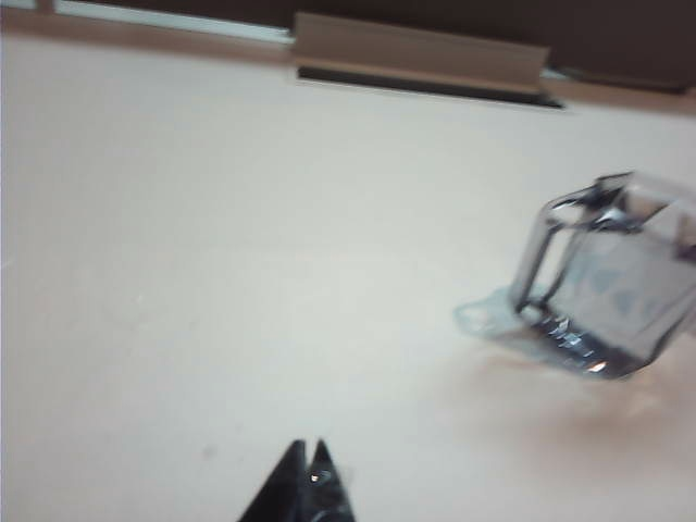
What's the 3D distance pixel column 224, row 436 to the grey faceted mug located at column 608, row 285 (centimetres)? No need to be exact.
I get 21 cm.
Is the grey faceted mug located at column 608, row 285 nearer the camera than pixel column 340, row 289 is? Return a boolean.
True
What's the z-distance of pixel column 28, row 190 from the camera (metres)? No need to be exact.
Somewhere near 0.34 m.
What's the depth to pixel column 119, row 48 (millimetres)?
Approximately 586 mm.
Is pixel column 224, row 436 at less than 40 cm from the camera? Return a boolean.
True
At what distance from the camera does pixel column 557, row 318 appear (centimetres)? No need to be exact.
Maybe 29 cm.
